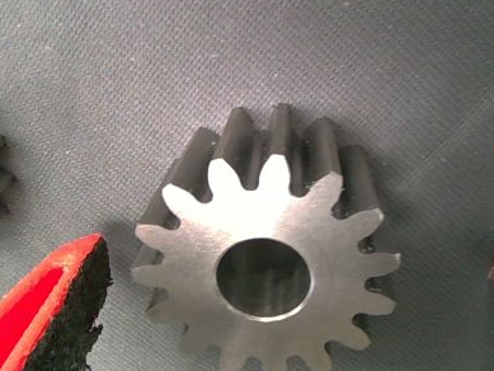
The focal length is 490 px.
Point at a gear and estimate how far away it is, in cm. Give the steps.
Location: (229, 238)
Endpoints: (165, 181), (385, 313)
Apparent size = √((385 − 165)² + (313 − 181)²) = 257 px
Actual size ≈ 4.0 cm
Distance from the camera = focal length × actual size ÷ apparent size = 490 × 4.0 ÷ 257 = 7.6 cm
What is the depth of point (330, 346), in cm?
10.8
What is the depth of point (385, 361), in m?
0.11
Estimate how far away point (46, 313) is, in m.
0.07
